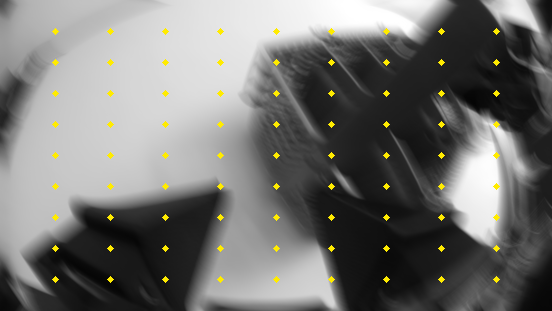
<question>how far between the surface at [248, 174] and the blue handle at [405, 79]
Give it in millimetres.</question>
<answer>174 mm.</answer>
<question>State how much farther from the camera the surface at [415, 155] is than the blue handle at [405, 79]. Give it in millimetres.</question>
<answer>137 mm.</answer>
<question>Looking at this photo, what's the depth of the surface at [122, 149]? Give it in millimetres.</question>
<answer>184 mm.</answer>
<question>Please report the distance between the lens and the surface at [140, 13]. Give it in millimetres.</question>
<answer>289 mm.</answer>
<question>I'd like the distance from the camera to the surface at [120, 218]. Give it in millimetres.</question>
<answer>40 mm.</answer>
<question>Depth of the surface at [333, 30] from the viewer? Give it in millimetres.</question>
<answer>340 mm.</answer>
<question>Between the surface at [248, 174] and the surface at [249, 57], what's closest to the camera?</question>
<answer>The surface at [248, 174].</answer>
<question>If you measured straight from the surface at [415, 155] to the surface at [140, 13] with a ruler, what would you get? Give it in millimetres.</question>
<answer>550 mm.</answer>
